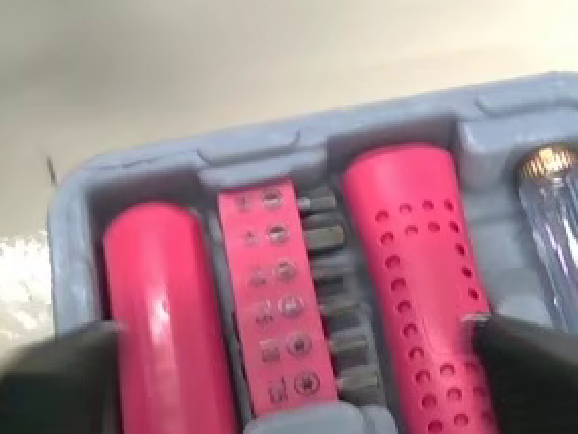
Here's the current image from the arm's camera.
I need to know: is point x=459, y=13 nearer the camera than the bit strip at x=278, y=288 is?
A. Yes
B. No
B
